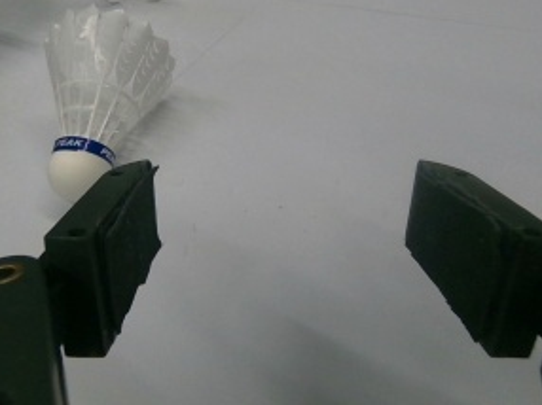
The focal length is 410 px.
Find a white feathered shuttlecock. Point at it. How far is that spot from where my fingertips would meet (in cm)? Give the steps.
Where the fingertips would meet: at (281, 209), depth ≈ 11.2 cm
White feathered shuttlecock: at (112, 63), depth ≈ 17.8 cm
Forward = object depth - fingertip depth = 17.8 - 11.2 = 6.6 cm
Right of the fingertips ≈ -6.8 cm
Down from the fingertips ≈ -5.8 cm
Straight-line distance = sqrt(forward^2 + right^2 + down^2) = sqrt(6.6^2 + (-6.8)^2 + (-5.8)^2) = 11.1 cm
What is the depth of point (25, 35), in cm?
30.3
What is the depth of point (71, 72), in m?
0.177
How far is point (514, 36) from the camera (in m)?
0.235
